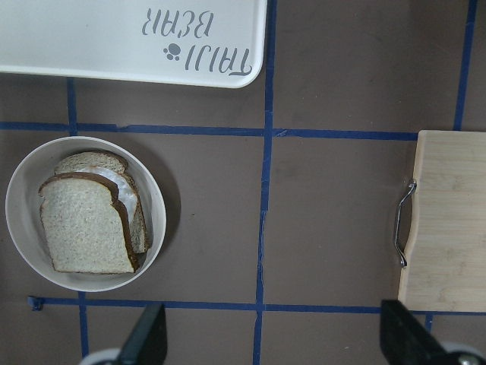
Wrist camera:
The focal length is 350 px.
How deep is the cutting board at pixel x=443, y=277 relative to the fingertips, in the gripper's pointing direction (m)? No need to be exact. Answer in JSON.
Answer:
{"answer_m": 0.29}
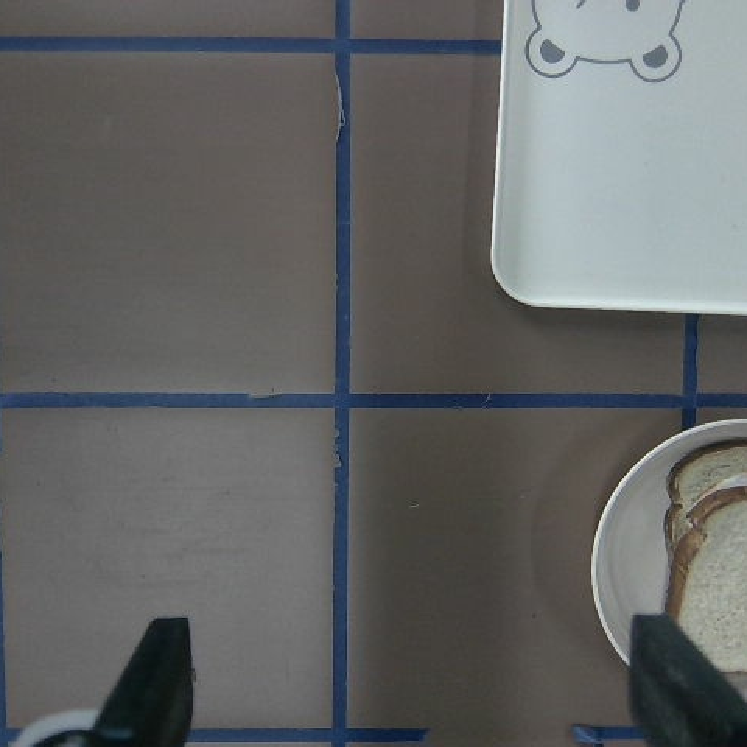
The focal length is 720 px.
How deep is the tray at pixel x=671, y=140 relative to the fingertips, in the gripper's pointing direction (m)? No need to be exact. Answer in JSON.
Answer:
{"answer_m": 0.35}
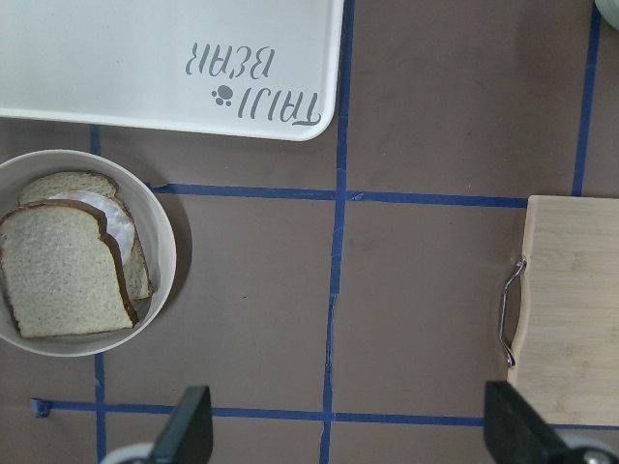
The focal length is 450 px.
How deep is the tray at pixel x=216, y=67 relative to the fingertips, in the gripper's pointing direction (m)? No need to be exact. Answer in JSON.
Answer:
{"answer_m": 0.29}
